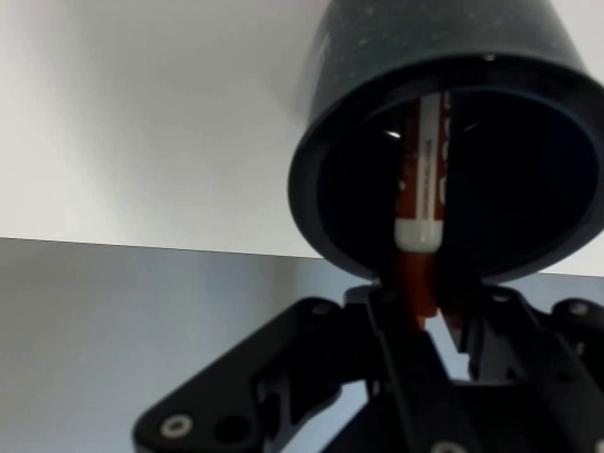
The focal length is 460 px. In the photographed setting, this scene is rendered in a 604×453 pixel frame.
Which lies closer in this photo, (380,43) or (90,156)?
(380,43)

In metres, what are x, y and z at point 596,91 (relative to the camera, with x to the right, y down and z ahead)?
(0.070, -0.032, 0.106)

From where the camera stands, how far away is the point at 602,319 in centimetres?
11.0

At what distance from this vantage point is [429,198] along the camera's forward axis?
150 millimetres

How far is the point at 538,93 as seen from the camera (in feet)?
0.36

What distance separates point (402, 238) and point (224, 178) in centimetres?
13.9

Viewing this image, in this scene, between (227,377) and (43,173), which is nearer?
(227,377)

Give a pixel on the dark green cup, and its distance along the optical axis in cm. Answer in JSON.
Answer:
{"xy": [460, 28], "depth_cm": 11.1}

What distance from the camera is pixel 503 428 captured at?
81 mm

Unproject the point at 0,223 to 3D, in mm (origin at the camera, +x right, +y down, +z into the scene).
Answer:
(-198, -2, 318)

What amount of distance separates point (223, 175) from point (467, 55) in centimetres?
18.1

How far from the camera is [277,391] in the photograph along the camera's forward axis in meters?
0.10

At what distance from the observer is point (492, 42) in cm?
10.5

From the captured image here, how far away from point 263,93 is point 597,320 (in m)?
0.17

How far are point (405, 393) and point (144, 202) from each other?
0.789 ft

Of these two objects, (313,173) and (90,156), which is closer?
(313,173)

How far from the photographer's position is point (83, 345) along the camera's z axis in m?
0.89

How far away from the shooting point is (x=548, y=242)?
0.494ft

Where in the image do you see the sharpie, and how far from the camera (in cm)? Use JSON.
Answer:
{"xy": [422, 176], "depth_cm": 15.0}
